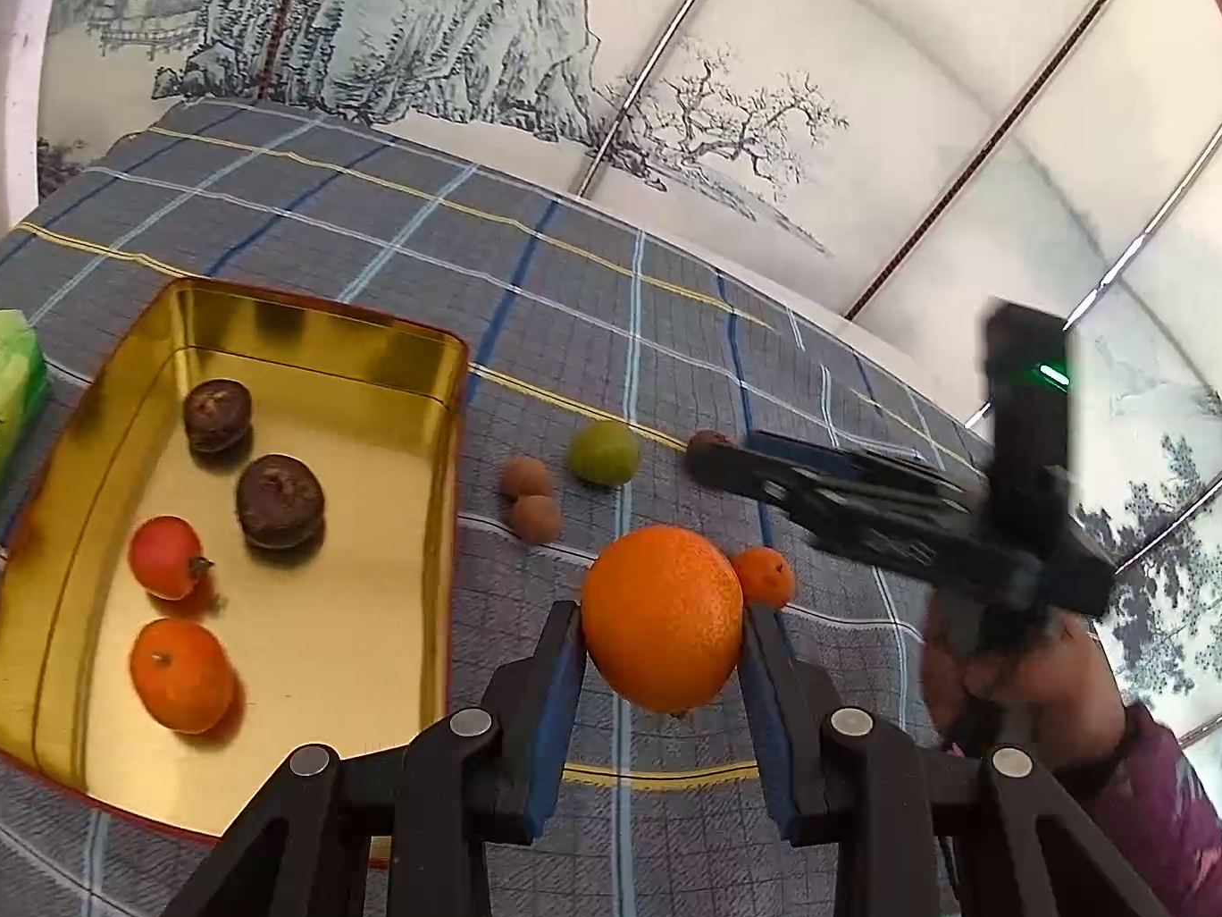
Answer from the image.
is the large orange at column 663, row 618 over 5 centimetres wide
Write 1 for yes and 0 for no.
0
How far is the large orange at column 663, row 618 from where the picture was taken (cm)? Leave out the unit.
10
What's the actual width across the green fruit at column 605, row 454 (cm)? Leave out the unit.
4
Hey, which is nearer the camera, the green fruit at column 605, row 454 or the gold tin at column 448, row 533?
gold tin
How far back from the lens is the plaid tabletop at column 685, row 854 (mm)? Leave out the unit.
195
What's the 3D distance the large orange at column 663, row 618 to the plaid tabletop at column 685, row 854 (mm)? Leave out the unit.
163
